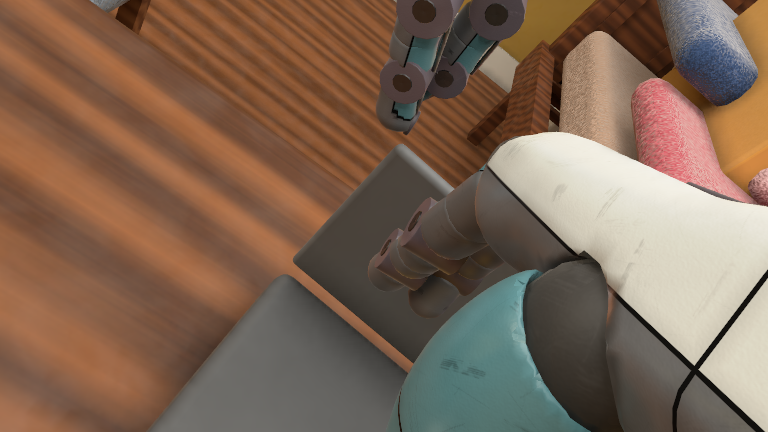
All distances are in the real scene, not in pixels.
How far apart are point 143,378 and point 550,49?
189.0cm

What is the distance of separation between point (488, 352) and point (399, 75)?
0.493ft

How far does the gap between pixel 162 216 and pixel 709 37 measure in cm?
121.8

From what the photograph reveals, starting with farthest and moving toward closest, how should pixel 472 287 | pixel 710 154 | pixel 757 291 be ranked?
1. pixel 710 154
2. pixel 472 287
3. pixel 757 291

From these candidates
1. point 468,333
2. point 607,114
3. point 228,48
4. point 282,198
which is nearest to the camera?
point 468,333

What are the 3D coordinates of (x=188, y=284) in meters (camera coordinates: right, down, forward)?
(-0.143, 0.050, 0.415)

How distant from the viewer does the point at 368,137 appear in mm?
1868

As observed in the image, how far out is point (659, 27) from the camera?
5.988 feet

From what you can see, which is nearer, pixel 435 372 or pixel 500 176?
pixel 435 372

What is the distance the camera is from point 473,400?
9.7 centimetres

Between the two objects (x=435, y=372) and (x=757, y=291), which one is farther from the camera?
(x=435, y=372)

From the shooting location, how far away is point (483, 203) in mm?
144

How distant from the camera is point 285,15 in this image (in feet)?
6.53

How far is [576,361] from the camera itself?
0.09 m

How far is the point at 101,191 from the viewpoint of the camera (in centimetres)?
41.8

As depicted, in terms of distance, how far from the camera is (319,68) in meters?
1.93

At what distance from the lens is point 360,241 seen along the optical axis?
1.178ft

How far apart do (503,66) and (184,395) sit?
248.7cm

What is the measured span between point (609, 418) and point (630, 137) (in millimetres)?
1430

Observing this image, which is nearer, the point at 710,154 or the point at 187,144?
the point at 187,144

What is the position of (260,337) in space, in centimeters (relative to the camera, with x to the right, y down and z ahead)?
(-8.1, 8.0, 37.3)

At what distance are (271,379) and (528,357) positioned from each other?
296mm

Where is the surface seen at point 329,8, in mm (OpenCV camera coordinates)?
(-209, -796, 2184)
